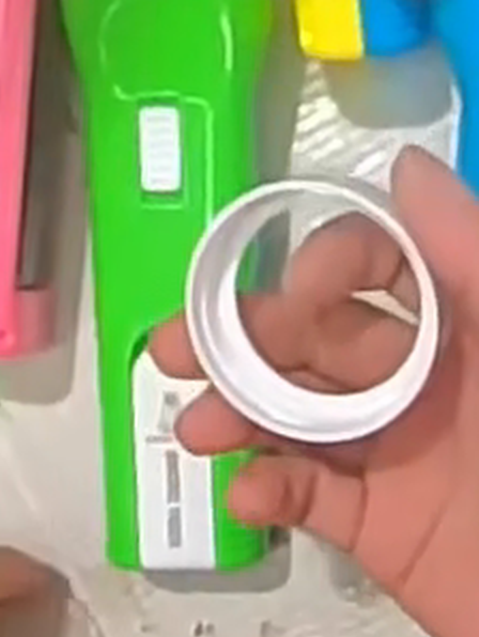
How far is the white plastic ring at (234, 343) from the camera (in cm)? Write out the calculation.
Edges: (312, 176), (312, 445)
Physical size ≈ 5.6 cm
Apparent size = 445 - 176 = 269 px
Focal length ≈ 1450 px
Depth = focal length * physical size / apparent size = 1450 * 5.6 / 269 = 30.2 cm
